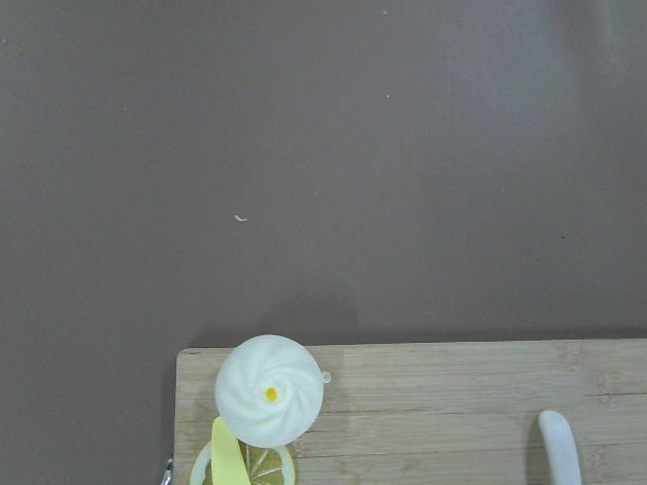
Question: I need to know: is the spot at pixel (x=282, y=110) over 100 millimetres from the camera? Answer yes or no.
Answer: yes

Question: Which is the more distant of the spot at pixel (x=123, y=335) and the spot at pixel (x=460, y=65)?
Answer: the spot at pixel (x=460, y=65)

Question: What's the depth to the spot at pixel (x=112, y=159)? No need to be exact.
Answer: around 314 millimetres

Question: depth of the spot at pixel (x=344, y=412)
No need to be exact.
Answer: around 292 millimetres

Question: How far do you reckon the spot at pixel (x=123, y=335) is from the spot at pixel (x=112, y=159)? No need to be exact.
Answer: around 111 millimetres

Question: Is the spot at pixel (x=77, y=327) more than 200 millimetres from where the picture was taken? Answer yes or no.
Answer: yes

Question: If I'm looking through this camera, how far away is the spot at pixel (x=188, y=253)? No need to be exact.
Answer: around 311 millimetres

